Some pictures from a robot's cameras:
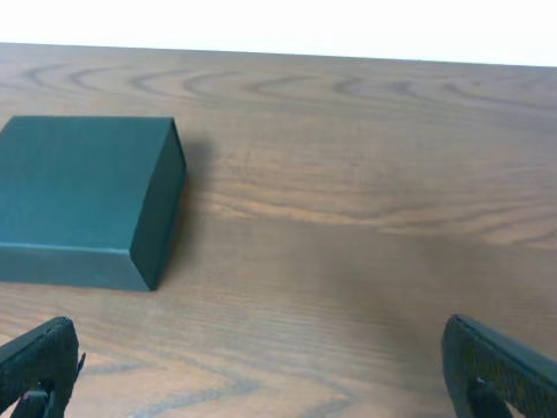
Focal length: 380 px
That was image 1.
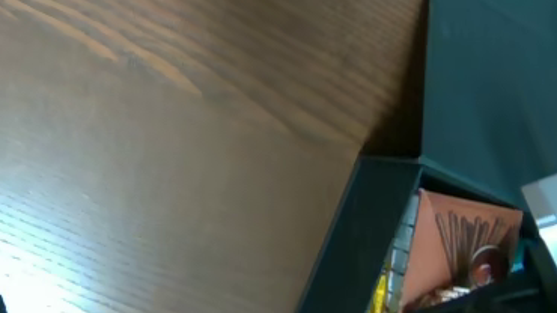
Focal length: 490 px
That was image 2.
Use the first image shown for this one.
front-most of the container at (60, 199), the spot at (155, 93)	the container at (60, 199)
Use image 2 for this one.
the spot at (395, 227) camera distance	0.322 m
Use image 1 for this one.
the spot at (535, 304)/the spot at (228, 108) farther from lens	the spot at (228, 108)
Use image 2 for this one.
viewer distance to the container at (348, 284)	0.342 m
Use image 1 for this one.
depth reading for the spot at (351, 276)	0.399 m
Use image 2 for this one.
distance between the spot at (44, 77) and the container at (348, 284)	0.252 m
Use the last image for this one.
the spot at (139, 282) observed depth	0.349 m
